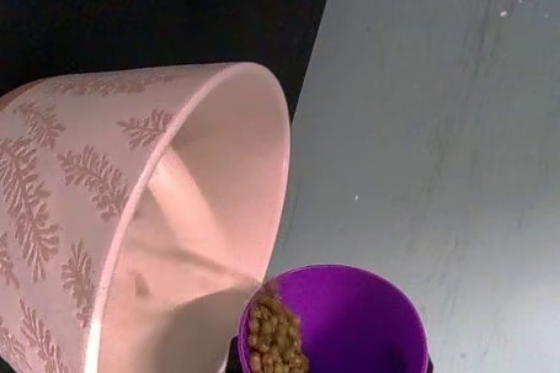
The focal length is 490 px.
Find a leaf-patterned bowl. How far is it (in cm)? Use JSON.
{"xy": [60, 236], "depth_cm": 11.5}
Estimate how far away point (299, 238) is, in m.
0.757
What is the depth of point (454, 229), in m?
0.702
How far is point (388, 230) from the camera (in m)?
0.725
